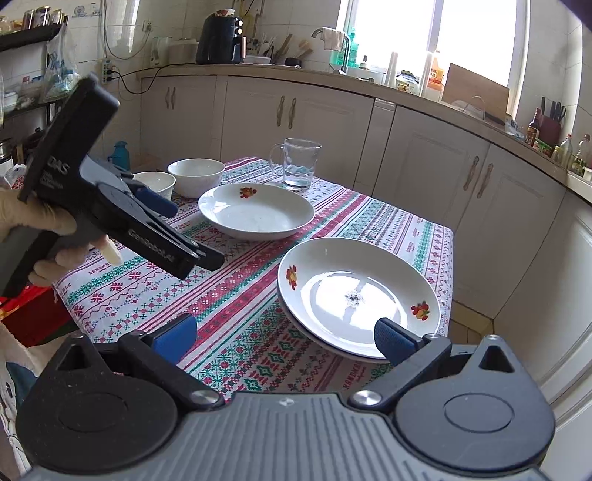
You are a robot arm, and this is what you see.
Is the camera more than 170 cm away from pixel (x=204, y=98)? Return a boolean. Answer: false
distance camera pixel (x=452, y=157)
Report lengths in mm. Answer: Close to 830 mm.
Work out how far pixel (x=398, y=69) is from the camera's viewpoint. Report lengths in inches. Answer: Depth: 43.5 in.
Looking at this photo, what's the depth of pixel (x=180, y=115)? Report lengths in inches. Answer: About 55.6 in.
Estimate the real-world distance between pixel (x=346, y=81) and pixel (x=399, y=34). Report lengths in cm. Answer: Straight line: 72.5 cm.
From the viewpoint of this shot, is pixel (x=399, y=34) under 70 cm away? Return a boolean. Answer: false
